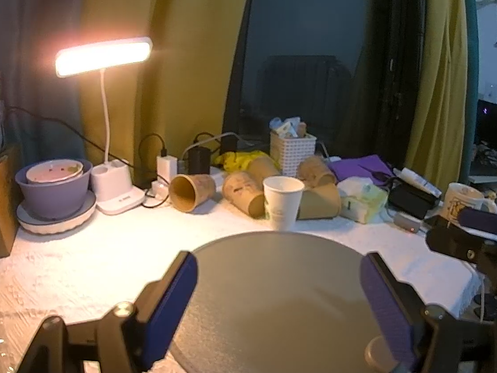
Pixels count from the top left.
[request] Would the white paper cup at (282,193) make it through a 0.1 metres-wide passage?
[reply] Yep.
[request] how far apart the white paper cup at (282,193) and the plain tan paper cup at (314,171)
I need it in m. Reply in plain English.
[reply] The direct distance between the white paper cup at (282,193) and the plain tan paper cup at (314,171) works out to 0.236 metres.
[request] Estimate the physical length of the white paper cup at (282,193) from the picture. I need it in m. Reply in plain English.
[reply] The physical length of the white paper cup at (282,193) comes to roughly 0.099 metres.
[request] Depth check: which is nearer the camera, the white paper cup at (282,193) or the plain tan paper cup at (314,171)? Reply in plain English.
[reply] The nearer to the camera, of the white paper cup at (282,193) and the plain tan paper cup at (314,171), is the white paper cup.
